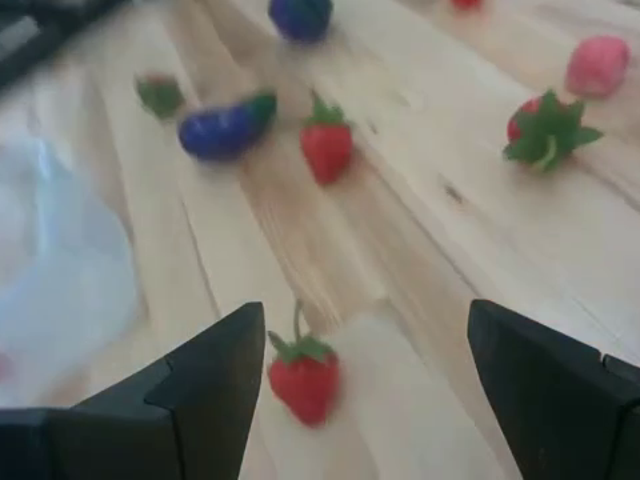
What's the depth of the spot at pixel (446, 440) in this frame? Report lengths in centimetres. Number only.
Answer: 17.4
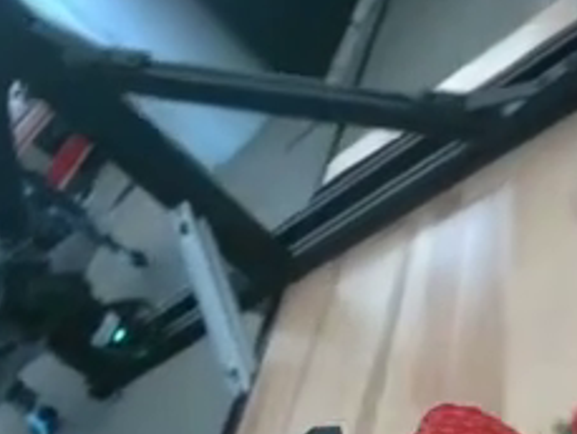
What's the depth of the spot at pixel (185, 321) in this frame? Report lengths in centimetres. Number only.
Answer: 74.5
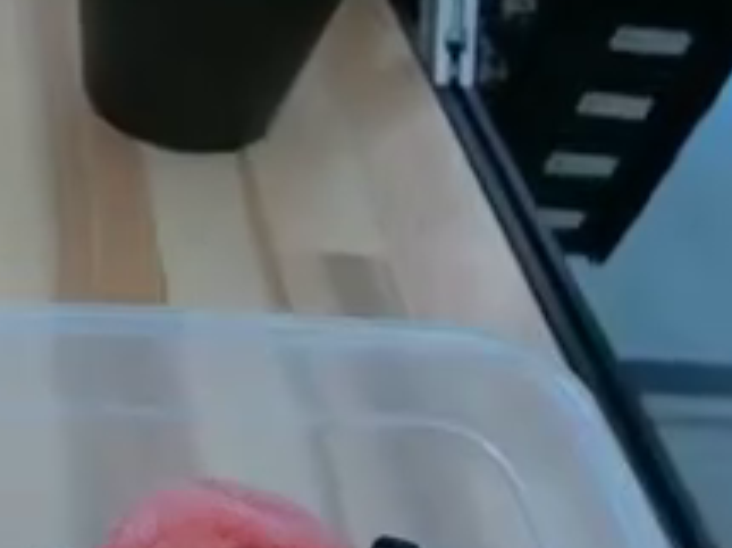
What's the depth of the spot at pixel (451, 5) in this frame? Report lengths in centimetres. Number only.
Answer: 54.4
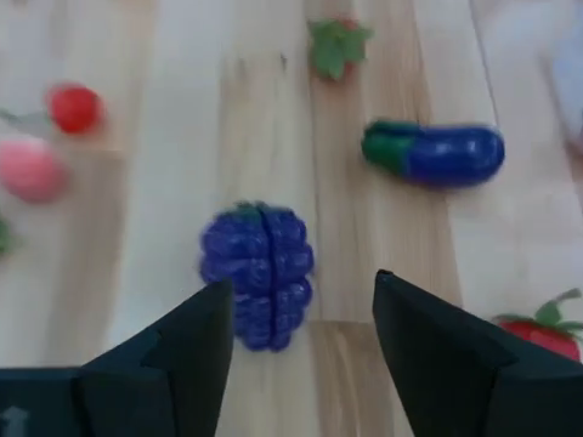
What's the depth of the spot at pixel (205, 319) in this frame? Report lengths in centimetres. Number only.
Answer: 7.6
